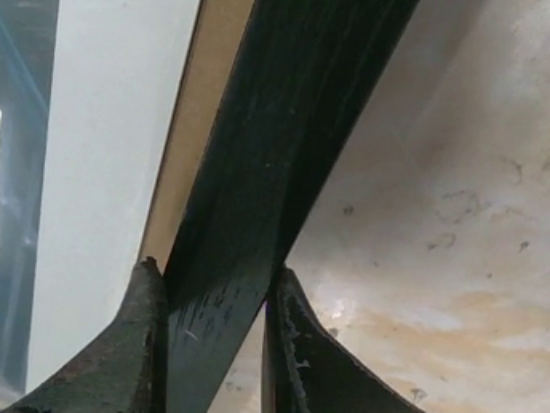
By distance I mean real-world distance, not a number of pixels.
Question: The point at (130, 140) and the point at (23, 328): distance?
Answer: 86 mm

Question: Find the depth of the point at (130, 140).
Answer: 143 mm

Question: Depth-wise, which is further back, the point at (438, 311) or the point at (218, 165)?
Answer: The point at (438, 311)

